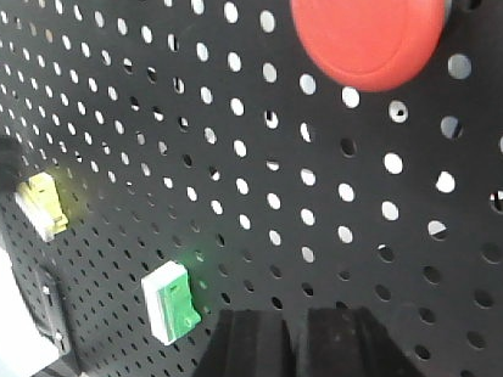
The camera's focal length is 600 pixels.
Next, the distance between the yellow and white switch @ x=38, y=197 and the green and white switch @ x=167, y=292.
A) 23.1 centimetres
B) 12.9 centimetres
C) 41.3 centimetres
B
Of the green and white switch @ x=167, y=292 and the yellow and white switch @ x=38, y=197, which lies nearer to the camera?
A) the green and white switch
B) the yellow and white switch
A
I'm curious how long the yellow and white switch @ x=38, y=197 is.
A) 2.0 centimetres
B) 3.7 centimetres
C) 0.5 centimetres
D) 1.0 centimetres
B
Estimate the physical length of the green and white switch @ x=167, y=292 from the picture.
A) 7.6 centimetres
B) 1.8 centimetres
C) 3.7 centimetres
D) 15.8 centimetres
C
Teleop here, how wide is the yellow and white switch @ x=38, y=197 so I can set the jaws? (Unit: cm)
2.2 centimetres
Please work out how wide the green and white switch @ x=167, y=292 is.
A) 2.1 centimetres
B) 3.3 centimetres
A
